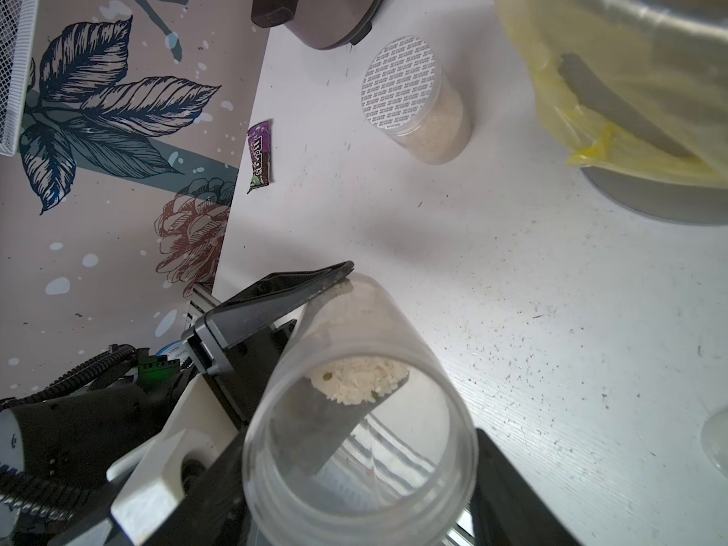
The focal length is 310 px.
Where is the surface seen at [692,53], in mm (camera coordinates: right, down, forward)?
(82, -51, 76)

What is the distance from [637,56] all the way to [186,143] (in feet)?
2.370

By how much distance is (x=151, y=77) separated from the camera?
0.548 metres

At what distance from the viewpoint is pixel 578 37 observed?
0.113 metres

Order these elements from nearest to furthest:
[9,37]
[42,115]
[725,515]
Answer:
[725,515] → [9,37] → [42,115]

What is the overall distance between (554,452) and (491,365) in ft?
0.316

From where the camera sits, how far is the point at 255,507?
0.084 metres

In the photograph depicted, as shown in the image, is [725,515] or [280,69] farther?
[280,69]

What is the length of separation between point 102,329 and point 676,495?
869mm

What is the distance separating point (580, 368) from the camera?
309mm

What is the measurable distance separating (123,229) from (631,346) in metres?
0.787

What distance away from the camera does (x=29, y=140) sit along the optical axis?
0.460 metres

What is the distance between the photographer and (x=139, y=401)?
19.7 centimetres

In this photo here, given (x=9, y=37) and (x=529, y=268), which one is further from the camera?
(x=9, y=37)

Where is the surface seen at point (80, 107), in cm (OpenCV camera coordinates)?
(-46.1, -25.0, 49.0)

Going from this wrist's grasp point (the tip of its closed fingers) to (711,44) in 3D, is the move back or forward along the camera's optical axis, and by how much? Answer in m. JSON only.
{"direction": "back", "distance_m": 0.023}

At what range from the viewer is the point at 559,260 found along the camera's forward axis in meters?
0.322

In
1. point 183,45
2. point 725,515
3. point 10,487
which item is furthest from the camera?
point 183,45

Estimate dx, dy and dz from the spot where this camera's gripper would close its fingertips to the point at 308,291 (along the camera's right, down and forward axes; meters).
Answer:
(-0.030, -0.040, 0.071)

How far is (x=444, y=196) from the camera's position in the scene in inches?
15.53

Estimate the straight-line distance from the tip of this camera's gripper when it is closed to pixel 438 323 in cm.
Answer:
31.2

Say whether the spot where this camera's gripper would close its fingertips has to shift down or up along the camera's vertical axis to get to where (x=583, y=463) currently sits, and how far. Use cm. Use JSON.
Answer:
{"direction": "down", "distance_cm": 12.5}

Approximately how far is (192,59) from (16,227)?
400mm

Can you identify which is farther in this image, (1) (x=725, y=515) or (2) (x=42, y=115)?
(2) (x=42, y=115)

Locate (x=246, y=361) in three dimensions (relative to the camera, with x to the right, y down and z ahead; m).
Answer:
(-0.068, 0.048, 0.178)

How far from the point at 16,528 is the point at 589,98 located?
33.7 cm

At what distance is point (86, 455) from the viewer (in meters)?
0.167
